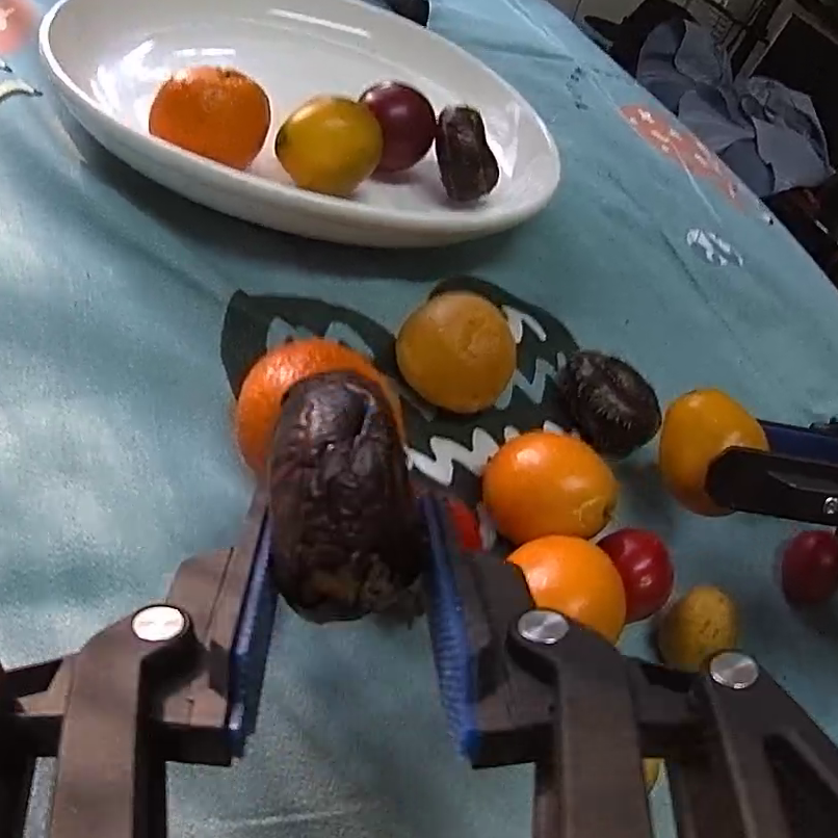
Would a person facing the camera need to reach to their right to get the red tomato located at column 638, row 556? no
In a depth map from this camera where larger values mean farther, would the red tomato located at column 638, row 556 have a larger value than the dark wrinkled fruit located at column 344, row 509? yes
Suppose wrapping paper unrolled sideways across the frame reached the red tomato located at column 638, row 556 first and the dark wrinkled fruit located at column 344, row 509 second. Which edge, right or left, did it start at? right
